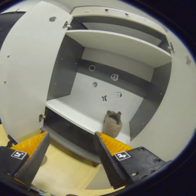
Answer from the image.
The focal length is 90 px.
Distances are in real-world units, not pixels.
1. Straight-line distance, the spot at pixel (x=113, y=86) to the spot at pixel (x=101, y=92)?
About 97 mm apart.
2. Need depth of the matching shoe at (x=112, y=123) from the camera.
I'd say 299 mm.
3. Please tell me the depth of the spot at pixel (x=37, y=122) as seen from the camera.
The spot at pixel (x=37, y=122) sits about 378 mm away.
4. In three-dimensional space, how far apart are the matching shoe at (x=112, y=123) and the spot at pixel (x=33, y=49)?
About 422 mm, straight-line.
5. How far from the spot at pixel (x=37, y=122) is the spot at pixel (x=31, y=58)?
About 378 mm, straight-line.
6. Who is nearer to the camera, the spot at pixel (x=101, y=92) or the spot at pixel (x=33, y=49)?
The spot at pixel (x=33, y=49), I think.
